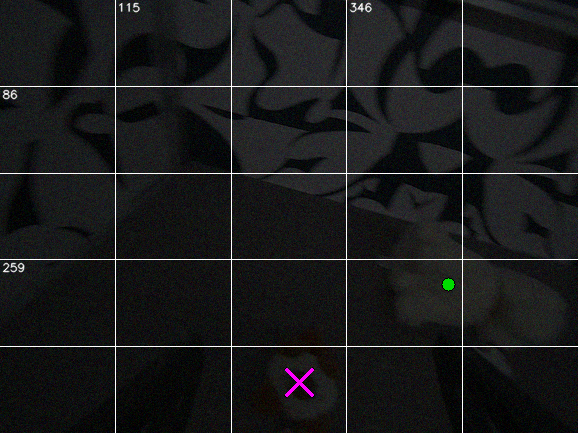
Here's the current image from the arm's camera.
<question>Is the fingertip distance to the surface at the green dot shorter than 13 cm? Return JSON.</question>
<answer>{"result": false}</answer>
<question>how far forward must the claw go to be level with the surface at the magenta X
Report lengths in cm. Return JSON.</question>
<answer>{"result_cm": 8.0}</answer>
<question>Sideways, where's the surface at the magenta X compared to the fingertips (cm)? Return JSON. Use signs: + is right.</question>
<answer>{"right_cm": -1.4}</answer>
